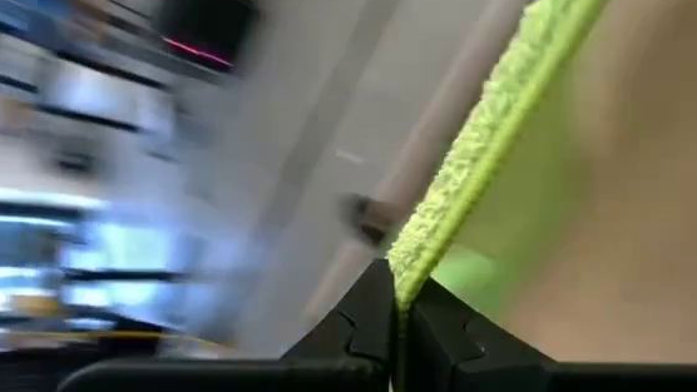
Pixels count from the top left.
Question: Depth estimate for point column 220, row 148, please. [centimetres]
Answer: It's 286.3cm away.

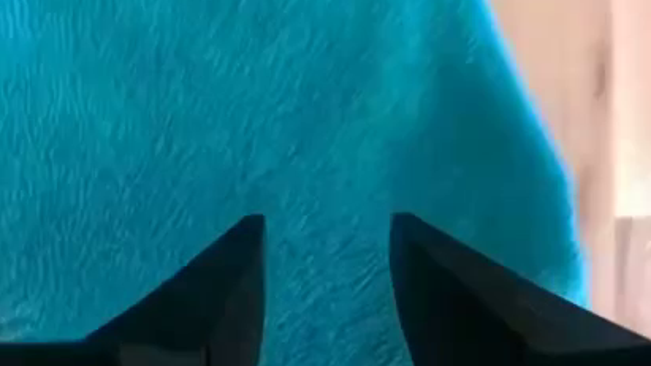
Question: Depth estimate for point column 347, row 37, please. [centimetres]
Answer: It's 13.4cm away.

